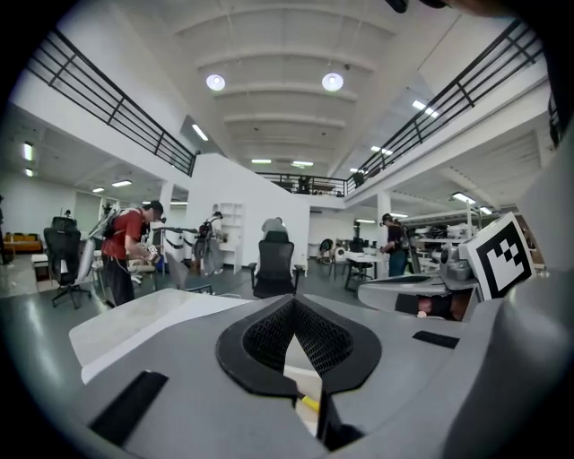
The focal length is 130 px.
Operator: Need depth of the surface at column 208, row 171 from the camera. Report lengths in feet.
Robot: 12.3 ft
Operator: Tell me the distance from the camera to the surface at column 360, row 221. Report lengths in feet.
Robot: 20.6 ft
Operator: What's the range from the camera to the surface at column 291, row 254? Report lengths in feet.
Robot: 6.4 ft
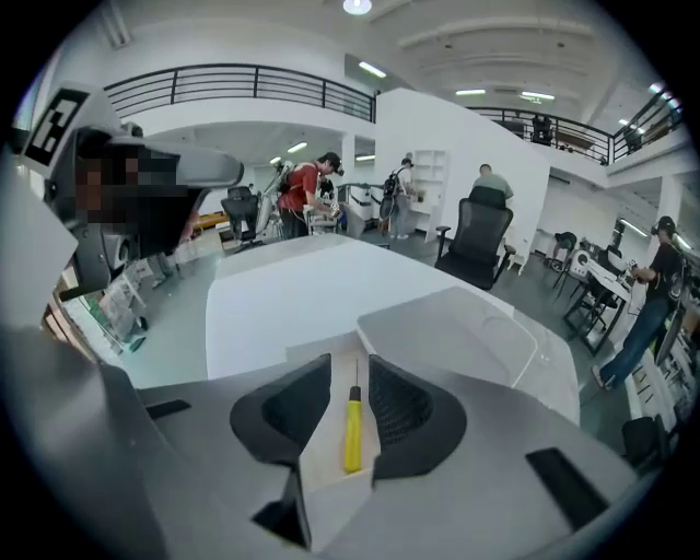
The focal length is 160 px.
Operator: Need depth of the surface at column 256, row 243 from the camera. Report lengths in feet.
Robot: 8.9 ft
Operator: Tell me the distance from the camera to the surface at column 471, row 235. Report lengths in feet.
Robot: 4.6 ft
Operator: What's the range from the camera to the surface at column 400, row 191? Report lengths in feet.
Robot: 9.4 ft
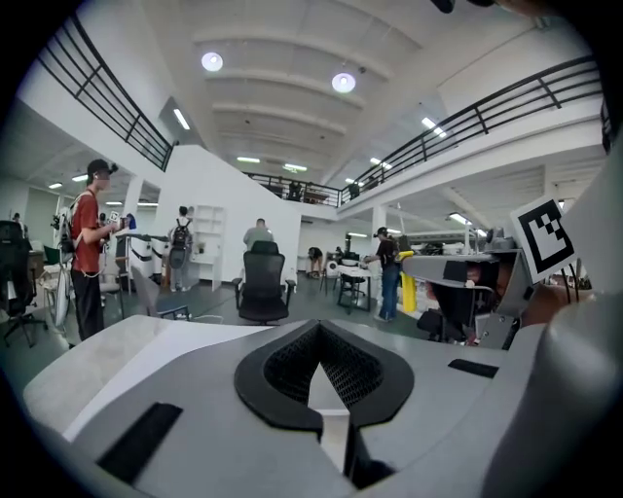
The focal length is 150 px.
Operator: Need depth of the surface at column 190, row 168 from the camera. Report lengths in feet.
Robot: 9.3 ft
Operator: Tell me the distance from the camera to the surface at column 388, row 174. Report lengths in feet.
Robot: 12.6 ft
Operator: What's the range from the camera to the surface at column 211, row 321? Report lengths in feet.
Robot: 5.4 ft
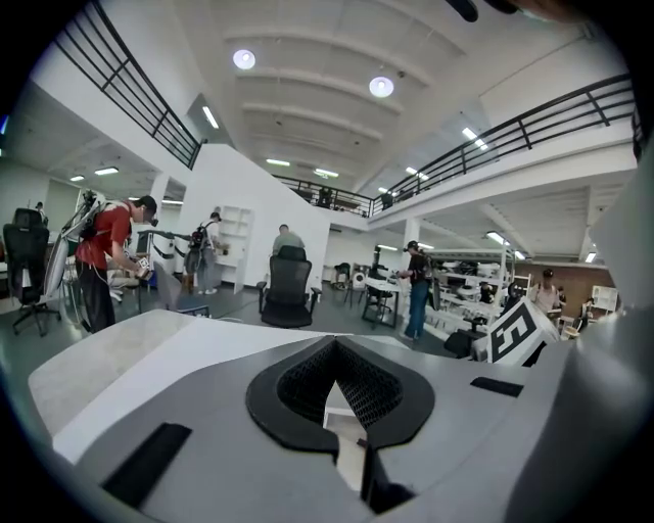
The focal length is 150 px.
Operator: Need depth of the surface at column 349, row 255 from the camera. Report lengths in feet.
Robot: 20.9 ft
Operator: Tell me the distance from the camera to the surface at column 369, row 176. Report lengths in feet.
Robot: 19.8 ft
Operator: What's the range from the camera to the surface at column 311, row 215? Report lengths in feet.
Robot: 12.2 ft
